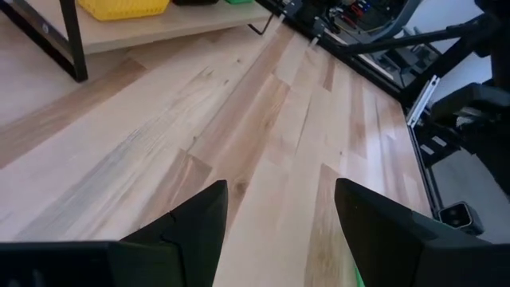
From the fingertips, the distance to the wooden board near 183,21 comes to 322 millimeters.
